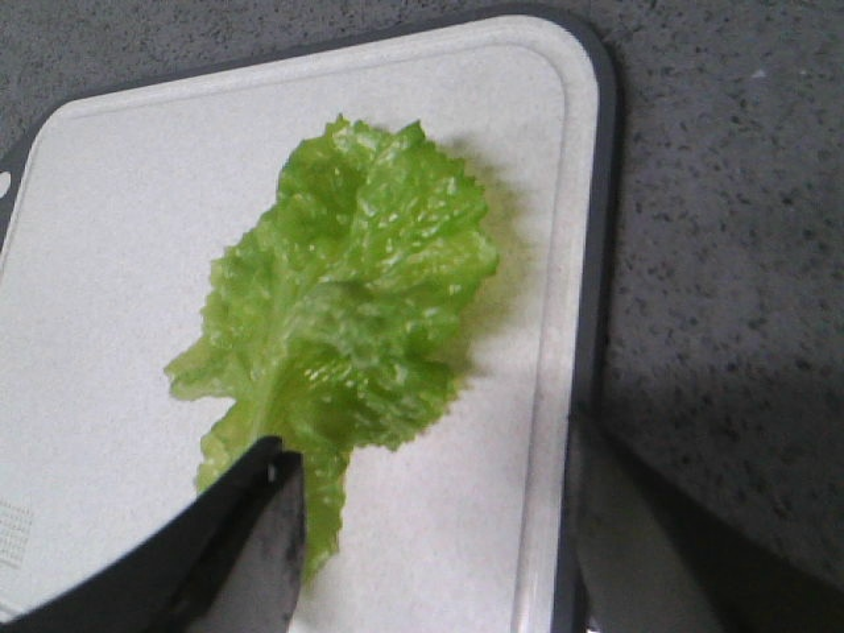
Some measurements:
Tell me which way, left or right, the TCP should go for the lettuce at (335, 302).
Left, judging by the image.
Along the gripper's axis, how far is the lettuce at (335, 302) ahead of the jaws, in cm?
8.2 cm ahead.
